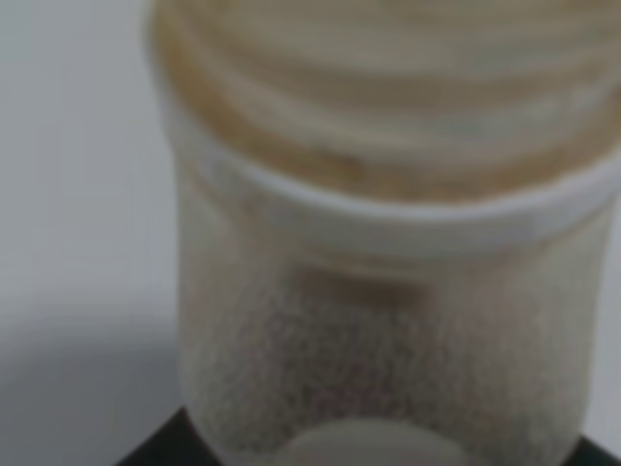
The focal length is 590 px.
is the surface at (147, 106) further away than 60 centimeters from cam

No.

